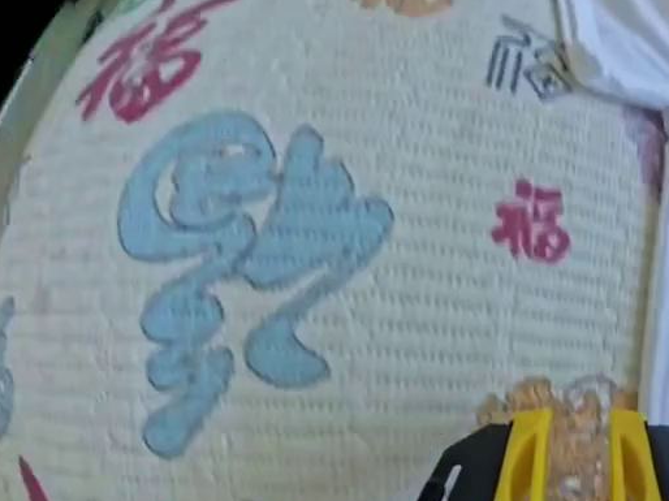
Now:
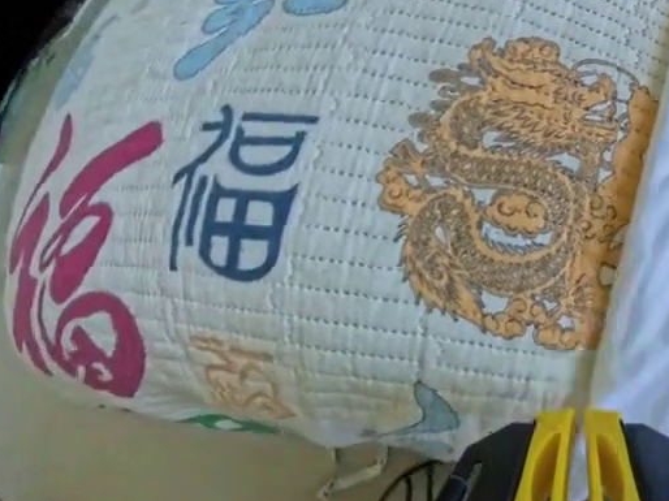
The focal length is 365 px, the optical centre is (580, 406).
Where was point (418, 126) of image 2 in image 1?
hidden
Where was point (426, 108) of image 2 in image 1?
hidden
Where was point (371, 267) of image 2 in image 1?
out of view
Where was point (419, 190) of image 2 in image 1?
out of view
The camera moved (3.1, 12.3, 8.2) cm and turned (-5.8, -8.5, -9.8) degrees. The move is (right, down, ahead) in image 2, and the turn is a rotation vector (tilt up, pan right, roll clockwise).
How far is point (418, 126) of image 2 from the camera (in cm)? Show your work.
Same point in image 1: hidden, so can't triangulate
Estimated depth ≈ 10.6 cm
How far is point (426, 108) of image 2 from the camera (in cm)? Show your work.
Same point in image 1: hidden, so can't triangulate
Estimated depth ≈ 10.4 cm
